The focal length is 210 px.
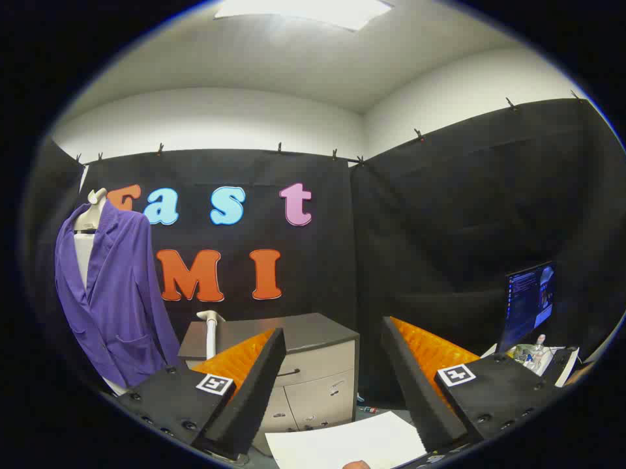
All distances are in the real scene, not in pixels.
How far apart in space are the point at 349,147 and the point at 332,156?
724 millimetres

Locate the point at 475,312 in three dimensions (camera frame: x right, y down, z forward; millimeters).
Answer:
(731, 407, 697)

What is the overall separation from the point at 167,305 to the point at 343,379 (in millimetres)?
1012

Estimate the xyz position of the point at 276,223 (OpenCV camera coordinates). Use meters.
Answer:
(-0.226, -0.081, 1.291)

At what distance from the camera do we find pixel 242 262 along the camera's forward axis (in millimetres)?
1178

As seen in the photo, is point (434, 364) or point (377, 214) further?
point (377, 214)

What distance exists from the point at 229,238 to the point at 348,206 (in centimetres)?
81.8

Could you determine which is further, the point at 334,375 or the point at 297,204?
the point at 297,204

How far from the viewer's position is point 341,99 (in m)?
2.049

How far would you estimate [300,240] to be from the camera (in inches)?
52.27

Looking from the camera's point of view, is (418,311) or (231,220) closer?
(418,311)

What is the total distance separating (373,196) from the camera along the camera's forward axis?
1369 millimetres

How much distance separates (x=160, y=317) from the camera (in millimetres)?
461

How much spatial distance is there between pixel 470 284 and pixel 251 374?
1.021 meters

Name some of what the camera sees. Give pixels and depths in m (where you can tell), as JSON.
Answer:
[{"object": "lit monitor", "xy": [528, 303]}, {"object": "purple jacket", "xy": [111, 299]}, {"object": "white garment steamer", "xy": [211, 331], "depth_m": 0.558}, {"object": "grey cabinet", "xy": [308, 365], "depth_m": 0.535}]

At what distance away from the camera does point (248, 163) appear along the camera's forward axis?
4.255 feet

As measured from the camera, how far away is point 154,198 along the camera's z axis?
3.356ft

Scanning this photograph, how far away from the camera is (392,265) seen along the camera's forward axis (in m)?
1.181
